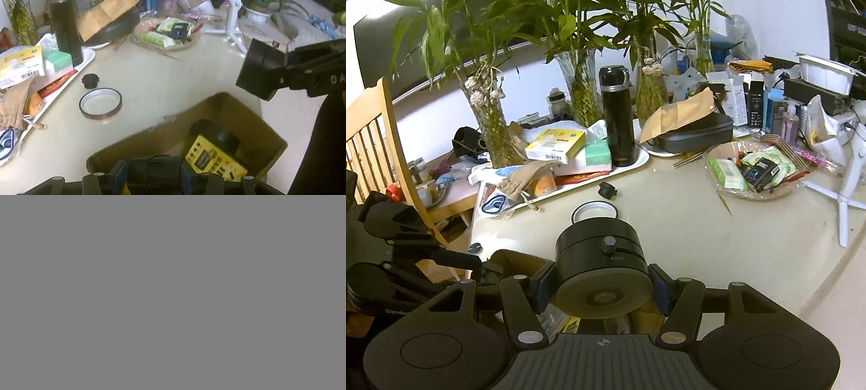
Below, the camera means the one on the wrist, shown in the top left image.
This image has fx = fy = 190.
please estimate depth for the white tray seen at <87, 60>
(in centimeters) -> approximately 48.4 centimeters
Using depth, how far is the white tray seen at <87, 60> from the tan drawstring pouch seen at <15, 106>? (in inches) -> approximately 10.0 inches
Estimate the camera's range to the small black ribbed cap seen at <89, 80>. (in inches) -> approximately 15.5 inches
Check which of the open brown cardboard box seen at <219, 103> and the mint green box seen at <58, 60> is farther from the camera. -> the mint green box
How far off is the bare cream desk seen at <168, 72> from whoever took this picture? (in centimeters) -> approximately 45.8 centimeters
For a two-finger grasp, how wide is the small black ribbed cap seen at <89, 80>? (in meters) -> approximately 0.039 meters
